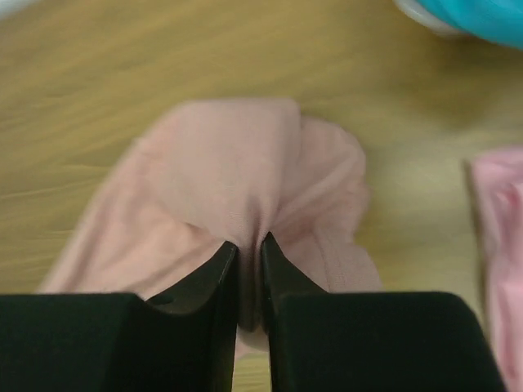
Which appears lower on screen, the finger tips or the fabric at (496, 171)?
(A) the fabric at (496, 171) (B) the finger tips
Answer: (B)
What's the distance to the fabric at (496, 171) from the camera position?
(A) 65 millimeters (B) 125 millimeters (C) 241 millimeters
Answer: (C)
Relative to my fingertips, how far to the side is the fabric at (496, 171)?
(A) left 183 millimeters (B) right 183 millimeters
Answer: (B)
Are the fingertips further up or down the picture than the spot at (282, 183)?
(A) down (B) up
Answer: (A)
